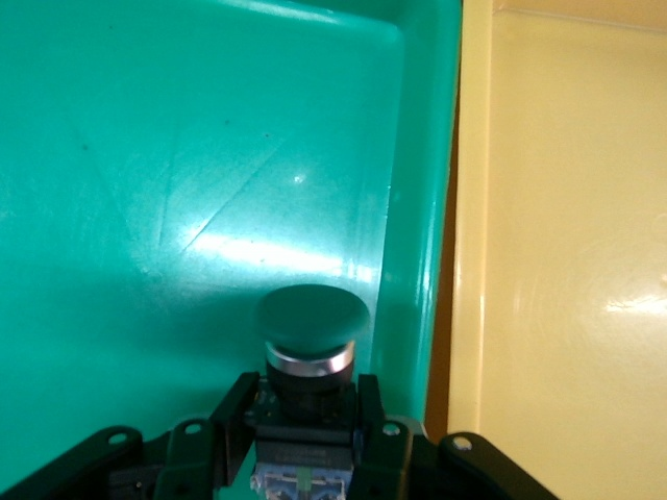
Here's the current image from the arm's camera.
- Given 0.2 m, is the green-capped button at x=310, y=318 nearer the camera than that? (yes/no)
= yes
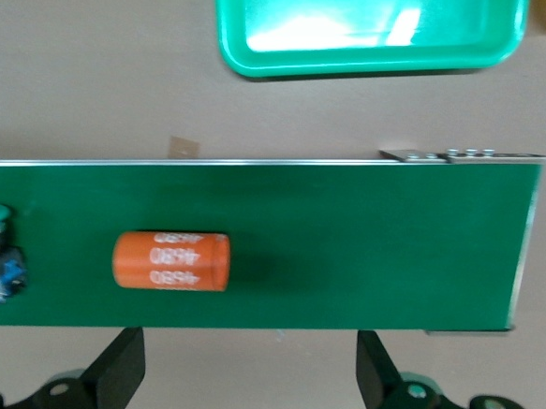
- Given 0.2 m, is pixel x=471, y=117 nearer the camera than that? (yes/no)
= no
